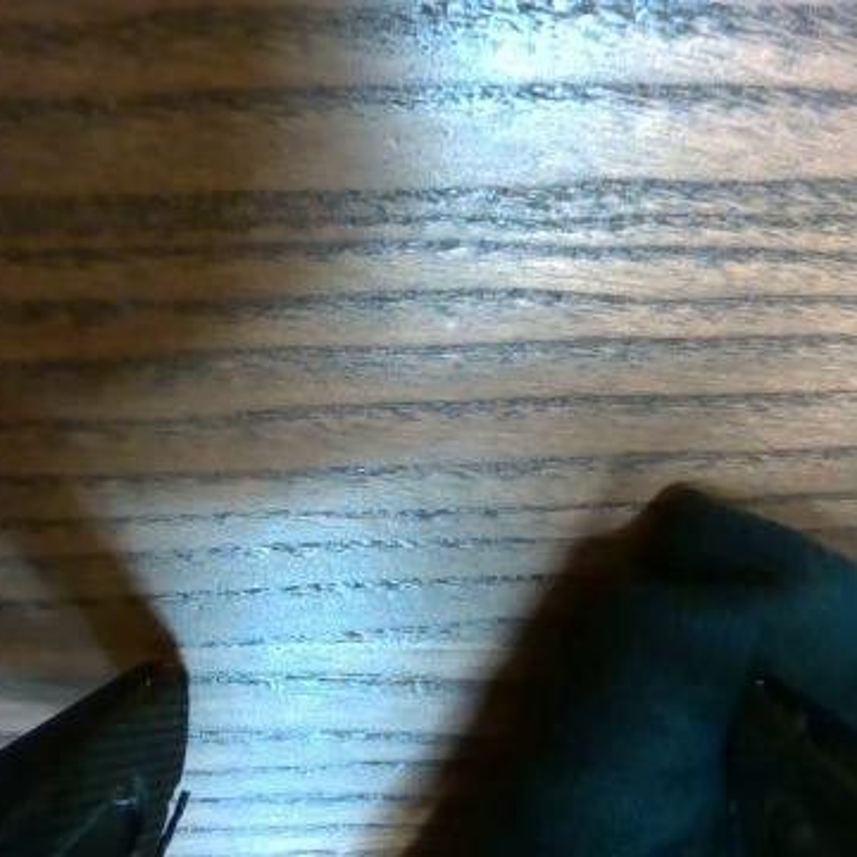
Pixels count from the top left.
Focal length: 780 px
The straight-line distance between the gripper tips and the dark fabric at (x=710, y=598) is 4 centimetres.
